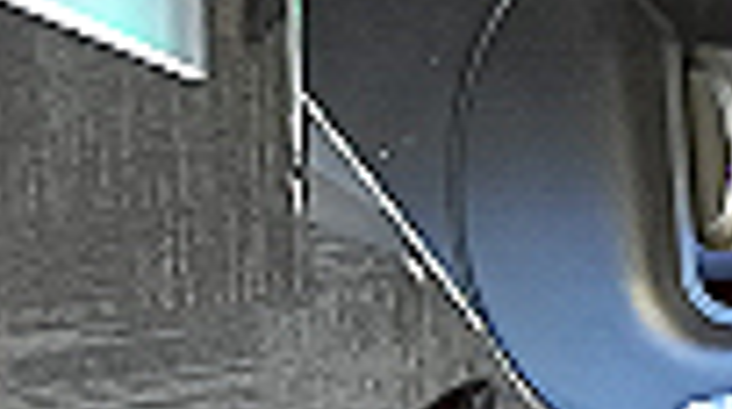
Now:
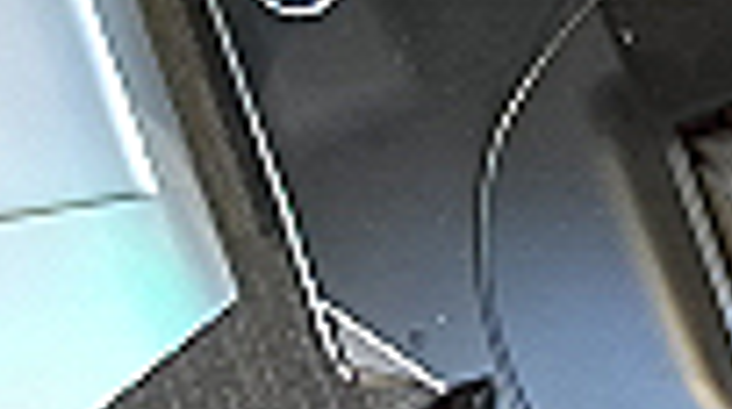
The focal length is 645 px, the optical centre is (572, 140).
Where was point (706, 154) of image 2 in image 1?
[700, 58]
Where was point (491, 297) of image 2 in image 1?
[462, 141]
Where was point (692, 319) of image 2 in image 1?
[646, 217]
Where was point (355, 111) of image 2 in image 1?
out of view
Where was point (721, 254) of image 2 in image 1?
[689, 159]
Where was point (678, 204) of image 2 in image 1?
[660, 104]
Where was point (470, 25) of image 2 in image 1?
out of view
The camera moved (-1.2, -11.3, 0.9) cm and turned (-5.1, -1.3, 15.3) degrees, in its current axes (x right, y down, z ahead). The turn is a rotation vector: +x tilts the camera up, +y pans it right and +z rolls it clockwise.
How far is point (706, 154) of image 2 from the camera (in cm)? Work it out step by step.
In image 1: (700, 58)
Lens distortion: small
Corrected for the turn = (700, 58) rotated by (5.1, 1.3, -15.3) degrees = (683, -35)
Parallax in y = -35 − 154 = -189 px
Pixels from centre = -35 − 140 = -175 px
Depth = (focal length × move down − pixels from centre × move ahead) ÷ parallax = (645 × (-11.3) − (-175) × 0.9) ÷ (-189) = (-7288.5 − (-157.5)) ÷ (-189) = -7131 ÷ (-189) = 37.7 cm
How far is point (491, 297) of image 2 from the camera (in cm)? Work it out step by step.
In image 1: (462, 141)
Lens distortion: small
Corrected for the turn = (462, 141) rotated by (5.1, 1.3, -15.3) degrees = (473, 111)
Parallax in y = 111 − 297 = -186 px
Pixels from centre = 111 − 140 = -29 px
Depth = (focal length × move down − pixels from centre × move ahead) ÷ parallax = (645 × (-11.3) − (-29) × 0.9) ÷ (-186) = (-7288.5 − (-26.1)) ÷ (-186) = -7262.4 ÷ (-186) = 39.0 cm
